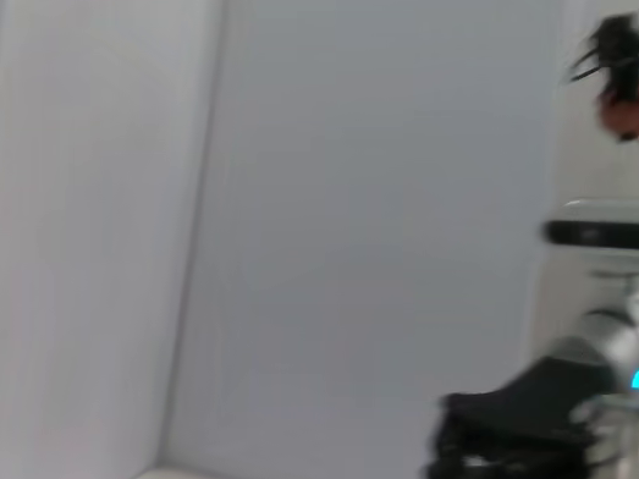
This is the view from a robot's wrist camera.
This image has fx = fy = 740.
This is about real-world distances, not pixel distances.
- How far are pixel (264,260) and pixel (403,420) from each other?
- 24.2 centimetres
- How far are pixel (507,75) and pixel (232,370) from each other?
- 45.6 centimetres
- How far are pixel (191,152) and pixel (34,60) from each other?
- 29.3 centimetres
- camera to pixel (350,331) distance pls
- 84.8 centimetres
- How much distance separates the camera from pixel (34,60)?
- 56.0 centimetres
